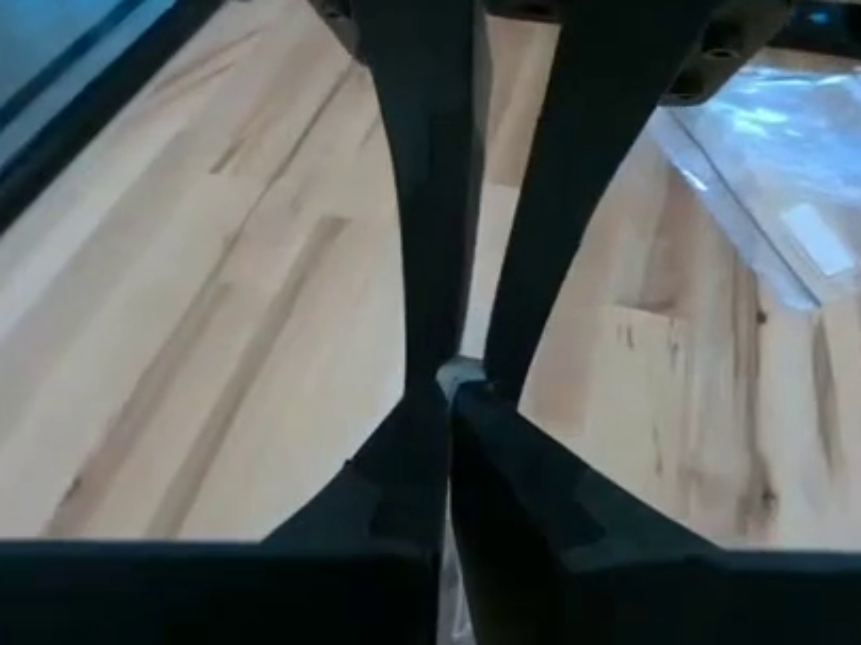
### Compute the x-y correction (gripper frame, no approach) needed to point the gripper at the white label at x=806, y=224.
Go 243 mm to the right and 45 mm down.

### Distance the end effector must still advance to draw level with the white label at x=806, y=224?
About 306 mm.

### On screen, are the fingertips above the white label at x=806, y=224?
No.

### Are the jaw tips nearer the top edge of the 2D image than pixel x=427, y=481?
Yes.

